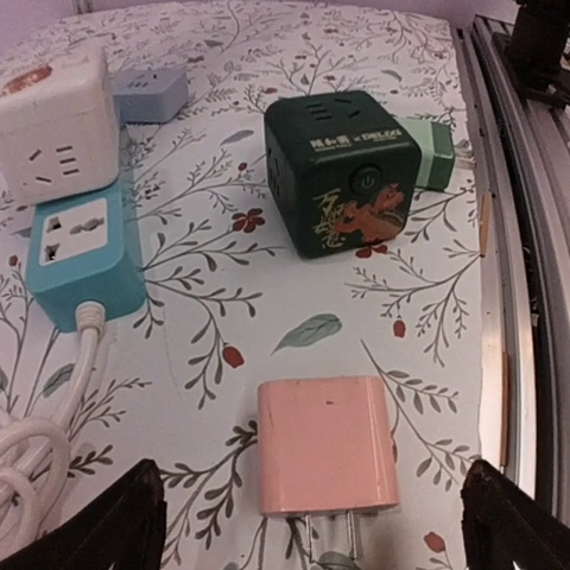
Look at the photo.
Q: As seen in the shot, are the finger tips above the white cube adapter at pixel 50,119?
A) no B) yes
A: A) no
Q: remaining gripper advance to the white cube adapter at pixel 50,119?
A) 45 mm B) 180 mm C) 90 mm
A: C) 90 mm
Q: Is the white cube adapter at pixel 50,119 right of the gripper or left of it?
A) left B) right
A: A) left
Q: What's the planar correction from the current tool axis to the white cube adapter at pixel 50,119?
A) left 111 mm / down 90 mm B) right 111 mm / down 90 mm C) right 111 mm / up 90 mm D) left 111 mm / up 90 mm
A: D) left 111 mm / up 90 mm
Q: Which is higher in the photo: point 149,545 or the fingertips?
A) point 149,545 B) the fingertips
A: B) the fingertips
